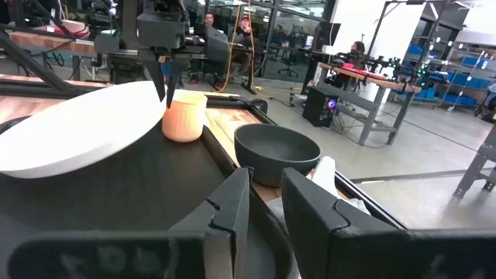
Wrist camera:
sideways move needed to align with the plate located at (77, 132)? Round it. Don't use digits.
left twenty-nine centimetres
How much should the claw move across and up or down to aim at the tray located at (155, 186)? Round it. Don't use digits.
left fifteen centimetres, down fourteen centimetres
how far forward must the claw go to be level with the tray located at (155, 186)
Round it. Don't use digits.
twenty-three centimetres
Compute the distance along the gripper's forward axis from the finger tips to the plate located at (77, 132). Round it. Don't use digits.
thirty centimetres
